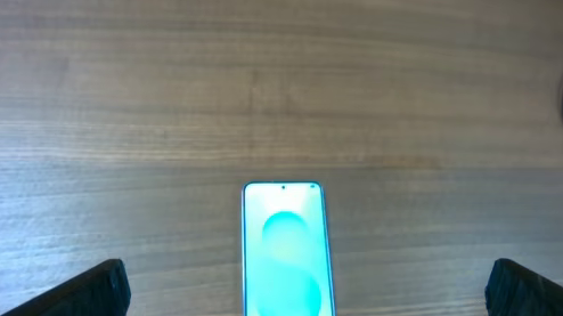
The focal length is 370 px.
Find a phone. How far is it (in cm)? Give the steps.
Location: (285, 250)
Endpoints: (243, 268), (330, 266)
Span in the image = √((330 - 243)² + (268 - 266)²) = 87 px
Actual span ≈ 7.1 cm
Depth = focal length · actual span / span in the image = 370 · 7.1 / 87 = 30.2 cm
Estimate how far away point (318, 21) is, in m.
0.412
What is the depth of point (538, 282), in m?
0.077
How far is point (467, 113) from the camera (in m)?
0.412
